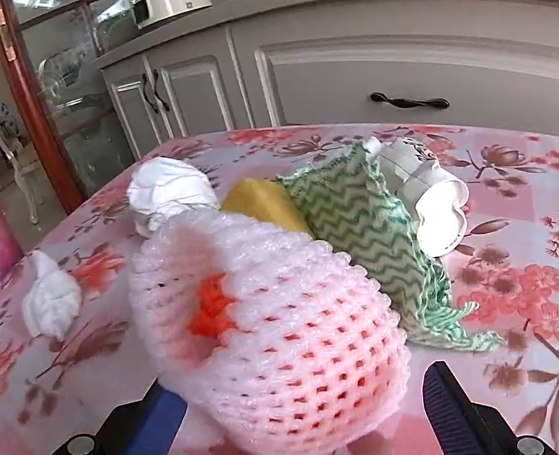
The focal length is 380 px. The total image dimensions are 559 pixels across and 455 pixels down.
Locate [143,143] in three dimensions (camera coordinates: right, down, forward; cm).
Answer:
(-47.0, -29.5, 124.5)

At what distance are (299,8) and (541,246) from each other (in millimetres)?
518

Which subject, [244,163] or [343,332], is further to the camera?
[244,163]

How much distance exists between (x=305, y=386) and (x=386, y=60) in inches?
20.54

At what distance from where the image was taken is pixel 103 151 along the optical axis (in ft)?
4.776

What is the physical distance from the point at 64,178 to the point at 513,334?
4.927 ft

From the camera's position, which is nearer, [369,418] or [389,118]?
[369,418]

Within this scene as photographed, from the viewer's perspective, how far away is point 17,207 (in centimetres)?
285.3

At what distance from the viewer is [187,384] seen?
96 millimetres

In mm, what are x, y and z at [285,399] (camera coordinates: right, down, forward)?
(1, 47, 97)

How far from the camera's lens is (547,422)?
11.6 cm

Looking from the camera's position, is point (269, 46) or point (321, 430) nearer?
point (321, 430)

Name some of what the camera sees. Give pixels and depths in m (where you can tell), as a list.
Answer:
- green zigzag cloth (371, 229): 0.139 m
- pink foam fruit net (278, 335)
- crushed white cup (433, 198): 0.203 m

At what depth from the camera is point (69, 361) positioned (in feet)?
0.726

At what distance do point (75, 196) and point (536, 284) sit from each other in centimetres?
151.3

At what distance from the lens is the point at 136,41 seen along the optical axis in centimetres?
89.0

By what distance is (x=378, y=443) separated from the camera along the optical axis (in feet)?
0.444

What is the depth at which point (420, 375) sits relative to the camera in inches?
6.15
